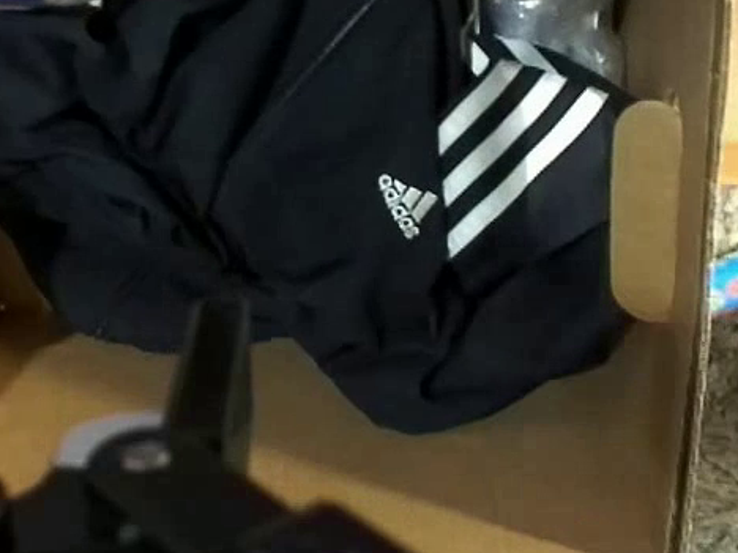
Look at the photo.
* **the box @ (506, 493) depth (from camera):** 57.9 centimetres
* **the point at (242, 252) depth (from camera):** 60.1 centimetres
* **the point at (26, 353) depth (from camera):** 70.3 centimetres
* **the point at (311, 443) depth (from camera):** 62.0 centimetres
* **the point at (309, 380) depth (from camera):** 67.0 centimetres
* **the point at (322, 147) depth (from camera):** 54.4 centimetres
